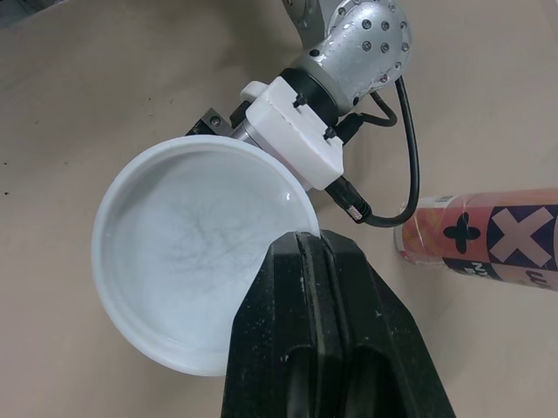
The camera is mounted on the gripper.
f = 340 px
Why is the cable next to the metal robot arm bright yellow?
The cable next to the robot arm is actually black, not yellow.
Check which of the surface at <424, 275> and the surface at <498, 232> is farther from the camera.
The surface at <424, 275>
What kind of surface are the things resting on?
A plain beige surface
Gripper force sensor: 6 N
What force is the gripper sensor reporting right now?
The gripper force sensor is reporting 6 N.
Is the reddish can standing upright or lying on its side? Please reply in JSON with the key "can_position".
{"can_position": "lying on its side"}
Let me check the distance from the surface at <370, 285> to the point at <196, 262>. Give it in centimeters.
6 cm
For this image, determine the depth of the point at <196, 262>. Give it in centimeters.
11 cm
